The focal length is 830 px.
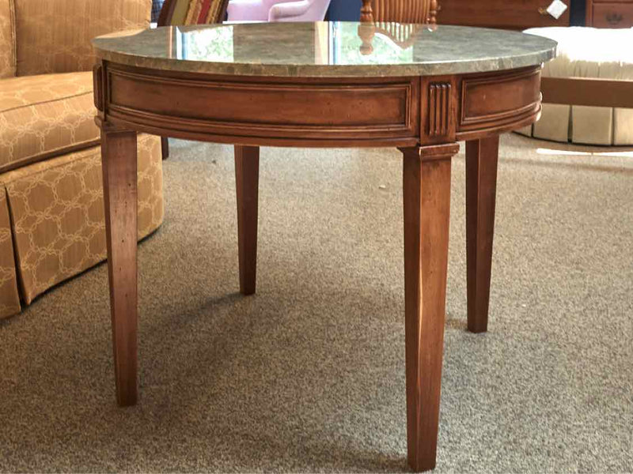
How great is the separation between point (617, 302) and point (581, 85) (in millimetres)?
1723

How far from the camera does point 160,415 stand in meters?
1.74

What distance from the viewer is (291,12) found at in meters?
6.42

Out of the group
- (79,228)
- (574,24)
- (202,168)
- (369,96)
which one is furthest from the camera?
(574,24)

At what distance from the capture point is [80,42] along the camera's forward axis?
3.02 m

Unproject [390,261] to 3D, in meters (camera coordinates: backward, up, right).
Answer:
(-2.62, -0.08, 0.23)

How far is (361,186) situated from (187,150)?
1082 mm

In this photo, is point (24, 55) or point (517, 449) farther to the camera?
point (24, 55)

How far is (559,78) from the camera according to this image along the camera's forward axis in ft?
12.4

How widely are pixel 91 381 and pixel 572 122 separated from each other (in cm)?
310

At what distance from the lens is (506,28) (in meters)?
6.16

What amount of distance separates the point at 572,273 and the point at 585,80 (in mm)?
1528

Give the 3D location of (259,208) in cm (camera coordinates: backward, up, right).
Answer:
(-321, 11, -22)

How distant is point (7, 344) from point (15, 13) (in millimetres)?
1477

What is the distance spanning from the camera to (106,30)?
3023 mm

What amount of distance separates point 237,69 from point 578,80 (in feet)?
9.24

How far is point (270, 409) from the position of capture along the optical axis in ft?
5.77

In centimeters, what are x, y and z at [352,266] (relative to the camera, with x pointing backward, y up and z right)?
(-259, -9, 11)

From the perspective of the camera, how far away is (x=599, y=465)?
156cm

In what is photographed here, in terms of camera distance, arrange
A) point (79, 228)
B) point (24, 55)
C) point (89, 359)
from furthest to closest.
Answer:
point (24, 55) > point (79, 228) > point (89, 359)

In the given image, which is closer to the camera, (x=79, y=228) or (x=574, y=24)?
(x=79, y=228)

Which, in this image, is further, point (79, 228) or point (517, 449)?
point (79, 228)

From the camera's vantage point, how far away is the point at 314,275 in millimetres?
2520
